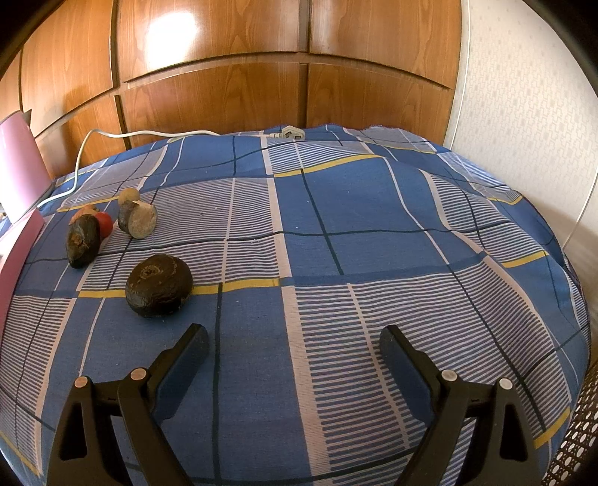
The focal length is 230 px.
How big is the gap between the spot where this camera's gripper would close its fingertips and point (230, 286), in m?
0.045

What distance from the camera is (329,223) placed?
7.23 inches

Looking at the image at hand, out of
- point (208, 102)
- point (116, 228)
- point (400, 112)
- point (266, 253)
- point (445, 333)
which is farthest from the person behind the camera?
point (400, 112)

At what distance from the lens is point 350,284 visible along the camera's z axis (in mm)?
139

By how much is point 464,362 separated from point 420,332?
0.036 meters

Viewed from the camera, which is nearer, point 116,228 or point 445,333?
point 445,333

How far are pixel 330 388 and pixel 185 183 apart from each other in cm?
24.8

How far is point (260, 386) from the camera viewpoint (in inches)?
3.64

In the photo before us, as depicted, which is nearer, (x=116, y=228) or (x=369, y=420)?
(x=369, y=420)

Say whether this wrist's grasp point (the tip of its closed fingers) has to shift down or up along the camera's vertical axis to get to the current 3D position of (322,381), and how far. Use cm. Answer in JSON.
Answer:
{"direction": "down", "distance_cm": 1.9}

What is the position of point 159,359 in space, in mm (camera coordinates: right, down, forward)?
(-51, 37, 71)

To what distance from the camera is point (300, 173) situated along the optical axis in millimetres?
242

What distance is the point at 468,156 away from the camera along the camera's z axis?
0.394m

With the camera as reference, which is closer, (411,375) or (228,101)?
(411,375)

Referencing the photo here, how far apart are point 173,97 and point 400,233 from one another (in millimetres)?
459

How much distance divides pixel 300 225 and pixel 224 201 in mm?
81

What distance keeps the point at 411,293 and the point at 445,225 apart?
11.3 centimetres

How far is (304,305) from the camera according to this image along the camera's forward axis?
0.415 ft

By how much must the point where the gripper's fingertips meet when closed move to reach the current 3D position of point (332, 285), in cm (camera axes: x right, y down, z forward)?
(2.2, -2.1, 0.9)

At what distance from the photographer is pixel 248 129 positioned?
1.312 ft

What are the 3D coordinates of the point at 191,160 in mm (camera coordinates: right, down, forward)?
(-144, -141, 278)

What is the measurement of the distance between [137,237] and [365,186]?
0.222 metres

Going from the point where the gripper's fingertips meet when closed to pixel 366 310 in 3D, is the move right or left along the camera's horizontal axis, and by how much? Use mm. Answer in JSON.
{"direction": "right", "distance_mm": 40}

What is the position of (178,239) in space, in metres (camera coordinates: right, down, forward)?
(-0.092, -0.017, 0.166)

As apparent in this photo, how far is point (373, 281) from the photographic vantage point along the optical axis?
141 millimetres

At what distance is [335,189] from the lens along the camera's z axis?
224 mm

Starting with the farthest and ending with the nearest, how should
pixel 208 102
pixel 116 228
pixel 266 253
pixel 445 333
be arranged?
pixel 208 102 > pixel 116 228 > pixel 266 253 > pixel 445 333
